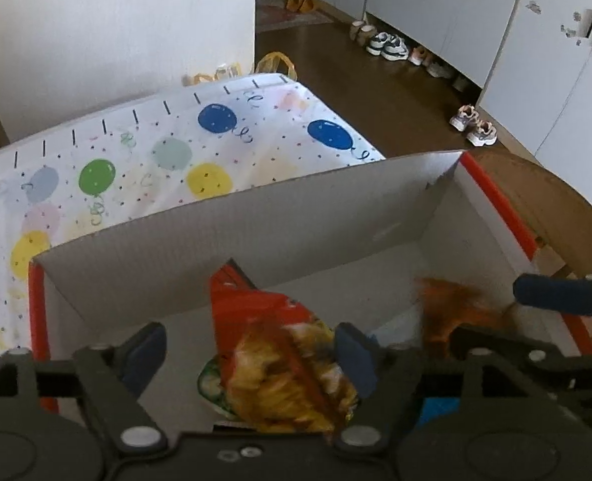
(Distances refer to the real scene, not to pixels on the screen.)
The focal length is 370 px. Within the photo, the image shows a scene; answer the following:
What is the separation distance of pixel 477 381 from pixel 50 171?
398mm

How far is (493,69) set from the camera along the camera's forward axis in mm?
1512

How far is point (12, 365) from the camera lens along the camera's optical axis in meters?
0.071

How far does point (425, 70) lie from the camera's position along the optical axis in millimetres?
1994

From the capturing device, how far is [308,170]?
13.67 inches

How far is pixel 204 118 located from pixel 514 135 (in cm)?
174.0

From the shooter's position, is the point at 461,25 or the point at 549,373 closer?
the point at 549,373

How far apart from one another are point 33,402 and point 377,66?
7.365 feet

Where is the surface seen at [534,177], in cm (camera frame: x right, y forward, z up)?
(28.3, 36.9, 7.2)

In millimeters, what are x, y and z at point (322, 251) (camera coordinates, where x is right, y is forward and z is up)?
(19, 264, -8)

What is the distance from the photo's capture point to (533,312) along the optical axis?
19.8 cm

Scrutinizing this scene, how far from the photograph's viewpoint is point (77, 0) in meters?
0.689

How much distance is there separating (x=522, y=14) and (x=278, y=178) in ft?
5.488

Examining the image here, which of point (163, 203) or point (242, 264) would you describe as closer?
point (242, 264)

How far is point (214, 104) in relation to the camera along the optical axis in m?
0.388

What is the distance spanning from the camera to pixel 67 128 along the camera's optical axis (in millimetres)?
362

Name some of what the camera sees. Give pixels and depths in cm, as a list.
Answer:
- cardboard box [311,212]: 22.4 cm
- desk [11,202]: 29.5 cm

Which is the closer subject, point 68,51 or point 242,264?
point 242,264
